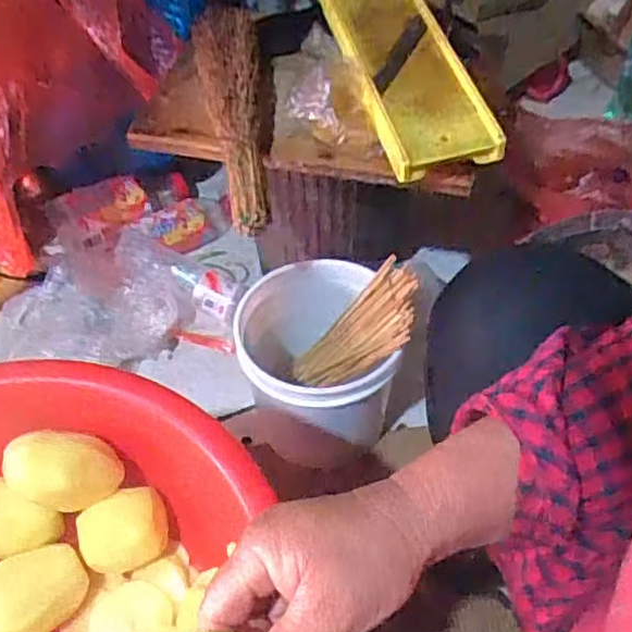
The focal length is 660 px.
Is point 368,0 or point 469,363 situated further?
point 469,363

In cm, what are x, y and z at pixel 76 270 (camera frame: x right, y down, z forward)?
(-34.2, -5.9, 95.6)

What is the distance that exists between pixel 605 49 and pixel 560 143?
1.077 feet

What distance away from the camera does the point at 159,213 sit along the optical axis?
3.288 feet

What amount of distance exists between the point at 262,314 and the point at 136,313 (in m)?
0.23

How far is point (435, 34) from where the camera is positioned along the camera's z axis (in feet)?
2.43

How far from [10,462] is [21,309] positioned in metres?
0.55

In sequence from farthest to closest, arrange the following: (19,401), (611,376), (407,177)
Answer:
1. (407,177)
2. (19,401)
3. (611,376)

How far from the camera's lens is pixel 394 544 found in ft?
0.92

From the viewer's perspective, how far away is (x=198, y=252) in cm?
101.8

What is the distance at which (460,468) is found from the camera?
0.31 metres

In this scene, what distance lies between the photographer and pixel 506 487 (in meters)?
0.30

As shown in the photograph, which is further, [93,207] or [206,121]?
[93,207]

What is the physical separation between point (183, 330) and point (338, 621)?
2.239 ft

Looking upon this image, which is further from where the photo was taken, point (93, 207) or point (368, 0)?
point (93, 207)

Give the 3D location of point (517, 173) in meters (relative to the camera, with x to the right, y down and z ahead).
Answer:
(0.271, -0.181, 0.971)

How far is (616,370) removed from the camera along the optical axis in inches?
12.77

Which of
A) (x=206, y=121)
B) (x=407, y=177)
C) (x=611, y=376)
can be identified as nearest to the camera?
(x=611, y=376)

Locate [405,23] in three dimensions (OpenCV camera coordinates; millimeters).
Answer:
(90, -290, 766)

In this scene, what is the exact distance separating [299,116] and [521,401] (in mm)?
467

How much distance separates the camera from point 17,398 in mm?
458

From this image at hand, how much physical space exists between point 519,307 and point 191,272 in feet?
1.45

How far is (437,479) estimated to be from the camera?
0.30 metres
